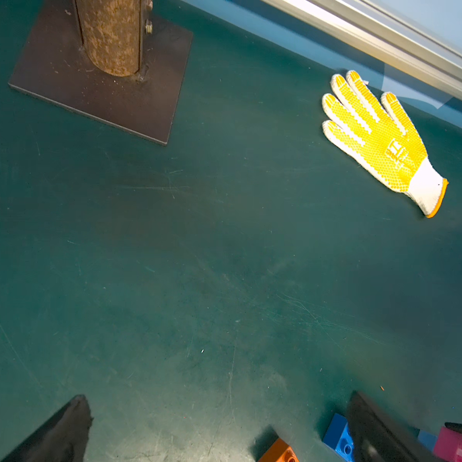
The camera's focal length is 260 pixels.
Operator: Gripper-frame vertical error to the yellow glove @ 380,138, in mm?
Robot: Up: 47 millimetres
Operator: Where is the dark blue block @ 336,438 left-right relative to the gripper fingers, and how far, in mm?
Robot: Right: 117 millimetres
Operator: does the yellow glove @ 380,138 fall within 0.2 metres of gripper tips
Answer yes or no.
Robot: No
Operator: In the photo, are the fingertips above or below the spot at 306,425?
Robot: Above
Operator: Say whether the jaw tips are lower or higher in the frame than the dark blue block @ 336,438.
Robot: Higher
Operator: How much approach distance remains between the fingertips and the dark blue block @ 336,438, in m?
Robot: 0.08 metres
